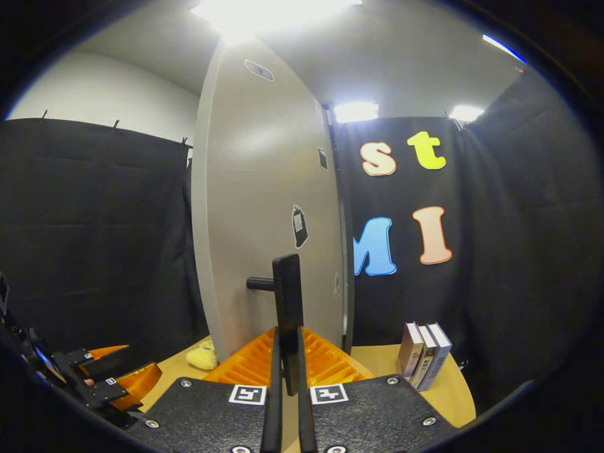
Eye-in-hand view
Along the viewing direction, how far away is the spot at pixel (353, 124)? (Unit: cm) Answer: 108 centimetres
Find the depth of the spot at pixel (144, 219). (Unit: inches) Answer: 34 inches
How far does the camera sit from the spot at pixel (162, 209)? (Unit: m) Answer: 0.96 metres
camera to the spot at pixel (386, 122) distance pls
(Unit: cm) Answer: 103 centimetres
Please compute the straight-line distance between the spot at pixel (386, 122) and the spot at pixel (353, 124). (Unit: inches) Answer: 8 inches
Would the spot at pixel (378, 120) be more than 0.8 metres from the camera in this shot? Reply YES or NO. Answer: YES
